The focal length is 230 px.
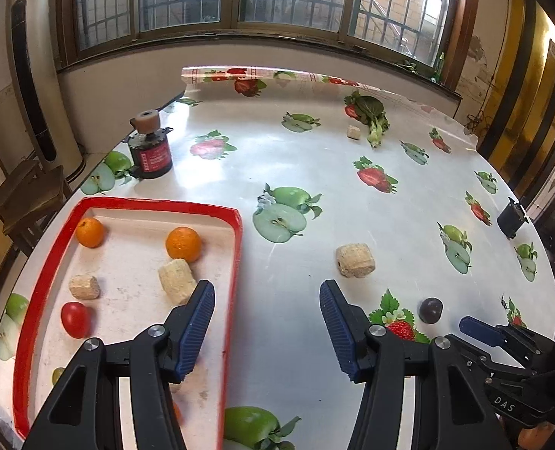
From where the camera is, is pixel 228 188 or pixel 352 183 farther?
pixel 352 183

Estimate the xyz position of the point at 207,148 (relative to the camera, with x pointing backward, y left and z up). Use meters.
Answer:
(-0.349, 0.110, 0.123)

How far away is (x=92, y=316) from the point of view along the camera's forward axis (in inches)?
6.20

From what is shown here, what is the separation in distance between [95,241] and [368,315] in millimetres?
293

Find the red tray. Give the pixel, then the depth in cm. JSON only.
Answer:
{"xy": [235, 241], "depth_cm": 21.8}

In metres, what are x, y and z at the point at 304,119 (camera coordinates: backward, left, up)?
(-0.455, -0.058, 0.221)

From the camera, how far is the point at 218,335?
0.175 metres

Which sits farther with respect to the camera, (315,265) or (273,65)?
(273,65)

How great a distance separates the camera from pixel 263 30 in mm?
959

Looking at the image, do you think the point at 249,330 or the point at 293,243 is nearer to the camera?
the point at 249,330

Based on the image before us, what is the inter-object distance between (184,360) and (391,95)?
0.621 m

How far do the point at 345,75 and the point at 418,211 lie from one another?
3.494ft

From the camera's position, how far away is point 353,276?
0.750 ft

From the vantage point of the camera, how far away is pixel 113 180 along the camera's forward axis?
272mm

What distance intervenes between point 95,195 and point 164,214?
127mm

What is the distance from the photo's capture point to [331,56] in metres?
0.962

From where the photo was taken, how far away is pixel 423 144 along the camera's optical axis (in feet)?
1.592

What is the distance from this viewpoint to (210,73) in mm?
393
